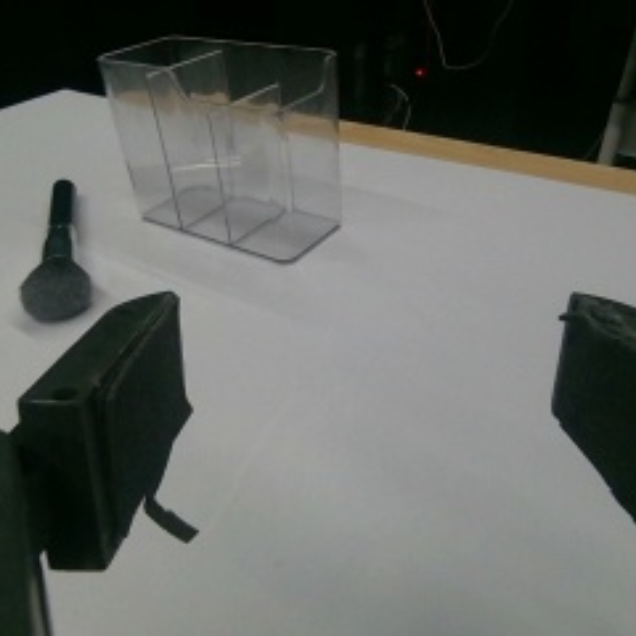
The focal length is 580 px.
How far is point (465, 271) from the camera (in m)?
0.31
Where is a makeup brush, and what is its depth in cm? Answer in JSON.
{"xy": [59, 284], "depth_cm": 28.5}
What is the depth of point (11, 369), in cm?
26.5
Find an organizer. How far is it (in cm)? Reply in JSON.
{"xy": [221, 104], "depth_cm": 28.5}
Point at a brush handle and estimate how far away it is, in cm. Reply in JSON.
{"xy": [59, 242], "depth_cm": 32.1}
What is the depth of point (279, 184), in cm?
29.2
